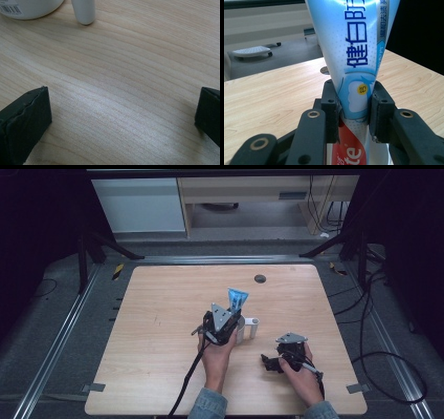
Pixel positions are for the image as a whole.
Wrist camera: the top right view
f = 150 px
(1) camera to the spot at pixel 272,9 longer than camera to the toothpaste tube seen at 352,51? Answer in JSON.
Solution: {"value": true}
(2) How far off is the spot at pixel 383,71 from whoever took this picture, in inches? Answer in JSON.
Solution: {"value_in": 16.3}
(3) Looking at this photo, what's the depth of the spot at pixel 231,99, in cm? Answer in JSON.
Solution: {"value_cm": 32.8}
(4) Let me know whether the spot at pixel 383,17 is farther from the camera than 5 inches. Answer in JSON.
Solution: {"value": false}
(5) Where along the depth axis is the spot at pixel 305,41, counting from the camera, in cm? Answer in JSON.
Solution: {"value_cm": 236.5}
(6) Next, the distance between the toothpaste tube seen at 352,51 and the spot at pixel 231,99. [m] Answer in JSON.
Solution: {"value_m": 0.348}
